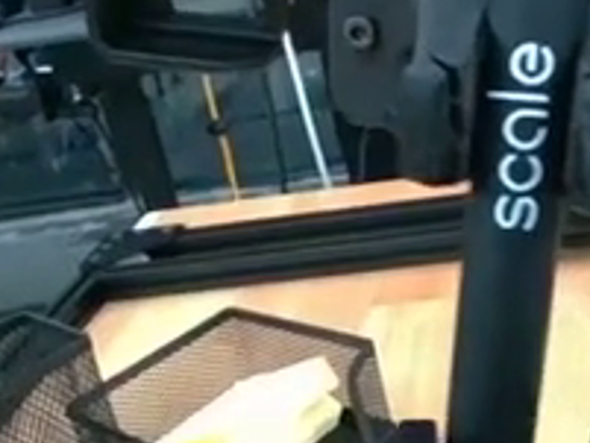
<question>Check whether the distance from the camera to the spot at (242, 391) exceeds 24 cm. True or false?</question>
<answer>True.</answer>
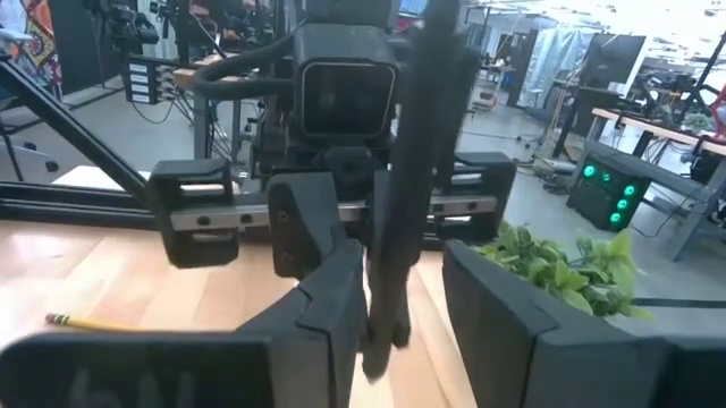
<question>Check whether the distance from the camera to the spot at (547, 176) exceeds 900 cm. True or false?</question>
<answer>False.</answer>
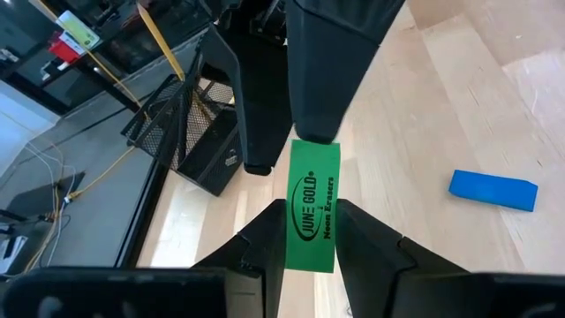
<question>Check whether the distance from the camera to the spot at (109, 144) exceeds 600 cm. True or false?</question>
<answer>False.</answer>
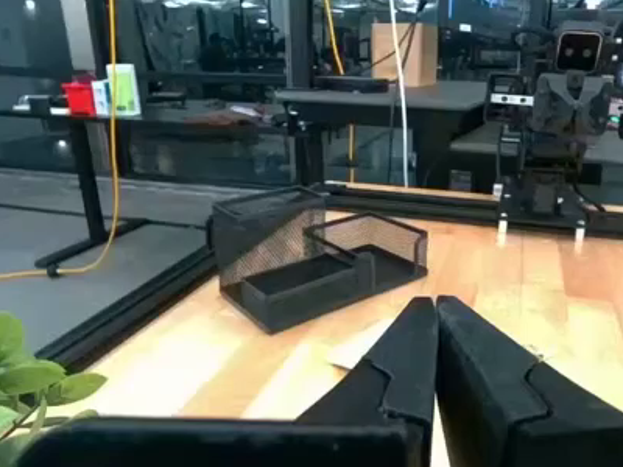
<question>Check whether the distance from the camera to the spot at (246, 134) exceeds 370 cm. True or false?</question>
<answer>False.</answer>
